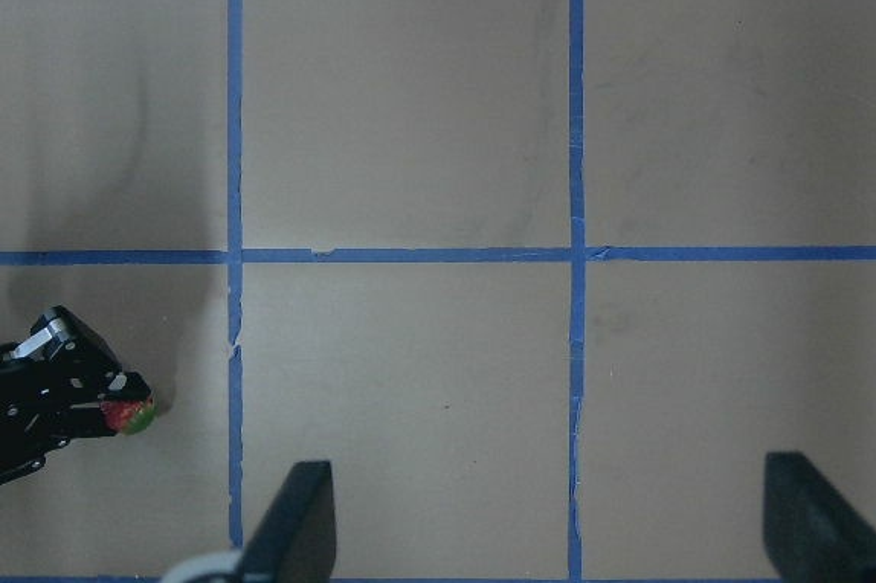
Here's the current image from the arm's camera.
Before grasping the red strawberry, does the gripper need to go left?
yes
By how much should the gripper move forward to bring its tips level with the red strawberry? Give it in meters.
0.279 m
